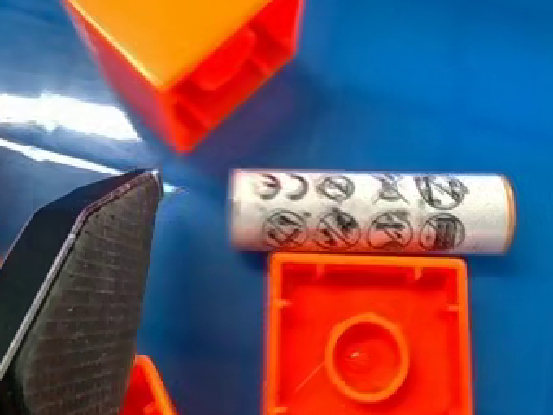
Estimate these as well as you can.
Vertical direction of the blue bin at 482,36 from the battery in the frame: up
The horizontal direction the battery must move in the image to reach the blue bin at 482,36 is right.
